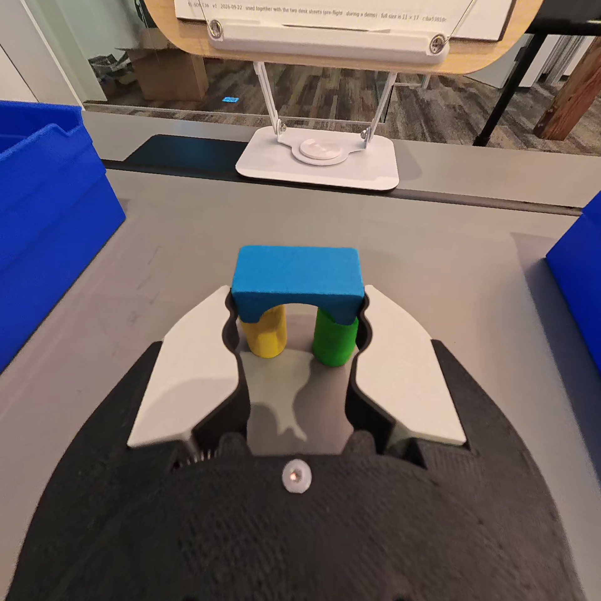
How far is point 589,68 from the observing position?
1792 mm

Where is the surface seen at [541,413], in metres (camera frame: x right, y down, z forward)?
(0.166, 0.078, 0.173)

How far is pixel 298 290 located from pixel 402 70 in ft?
0.868

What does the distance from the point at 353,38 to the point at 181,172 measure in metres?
0.253

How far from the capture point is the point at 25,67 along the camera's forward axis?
7.023 ft

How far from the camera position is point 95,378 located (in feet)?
0.591

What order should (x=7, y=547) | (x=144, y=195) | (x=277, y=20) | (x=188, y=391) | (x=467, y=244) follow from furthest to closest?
(x=144, y=195) > (x=467, y=244) > (x=277, y=20) > (x=7, y=547) > (x=188, y=391)

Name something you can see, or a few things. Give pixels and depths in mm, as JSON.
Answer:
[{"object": "upright yellow pillar", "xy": [265, 335], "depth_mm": 161}, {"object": "upright green pillar", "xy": [333, 341], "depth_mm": 155}, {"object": "blue arch block", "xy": [297, 271], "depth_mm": 119}]

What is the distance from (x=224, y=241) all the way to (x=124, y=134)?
32.7cm

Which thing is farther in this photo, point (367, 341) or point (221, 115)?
point (221, 115)

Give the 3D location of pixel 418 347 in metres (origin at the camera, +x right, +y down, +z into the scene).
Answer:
(0.041, 0.016, 0.088)

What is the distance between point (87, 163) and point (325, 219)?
0.756 ft

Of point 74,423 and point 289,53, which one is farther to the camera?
point 289,53

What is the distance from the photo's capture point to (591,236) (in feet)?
0.696

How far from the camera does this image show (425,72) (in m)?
0.234

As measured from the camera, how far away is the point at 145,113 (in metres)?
2.397

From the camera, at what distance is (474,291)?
0.772ft

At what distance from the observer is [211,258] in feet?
0.829
